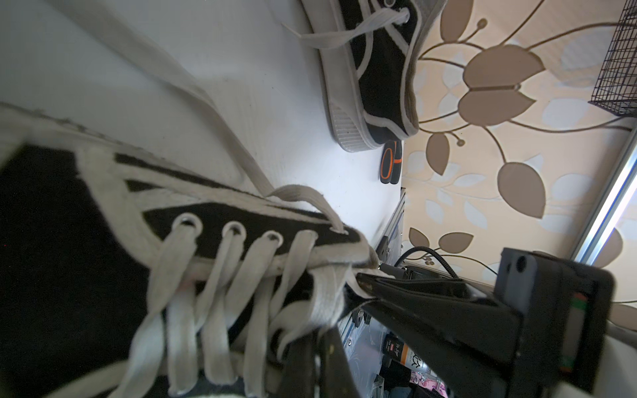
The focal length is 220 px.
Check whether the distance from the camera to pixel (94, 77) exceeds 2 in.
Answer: yes
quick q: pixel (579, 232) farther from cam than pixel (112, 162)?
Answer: yes
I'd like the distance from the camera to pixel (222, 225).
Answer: 3.4 in
